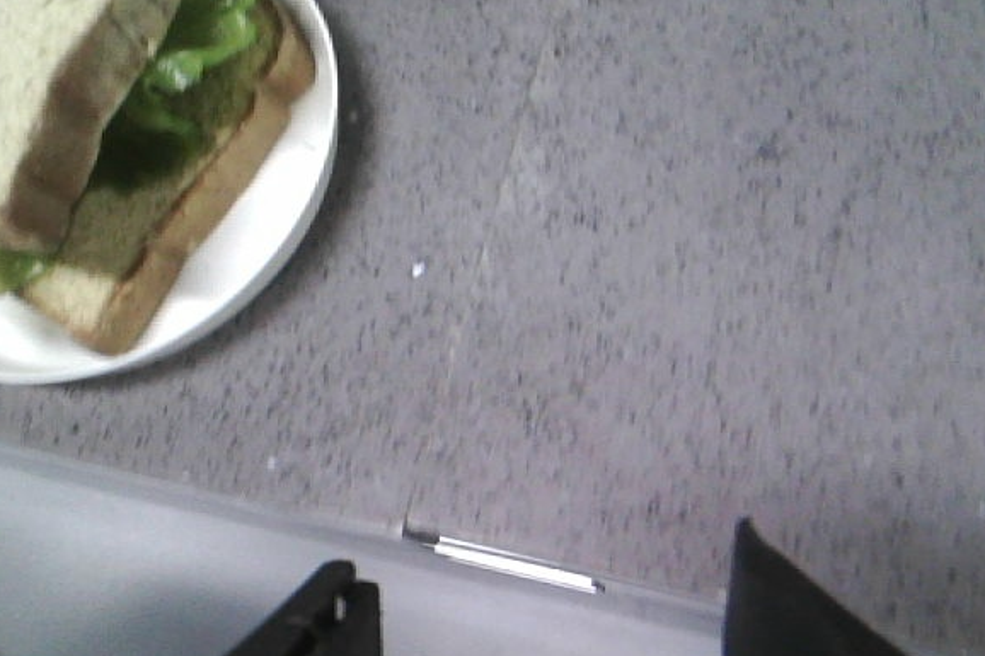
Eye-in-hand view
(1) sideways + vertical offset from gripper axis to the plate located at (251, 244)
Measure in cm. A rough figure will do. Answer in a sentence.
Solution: Translate 10 cm to the left and 2 cm up.
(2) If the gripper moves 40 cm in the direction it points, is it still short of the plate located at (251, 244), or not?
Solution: nope
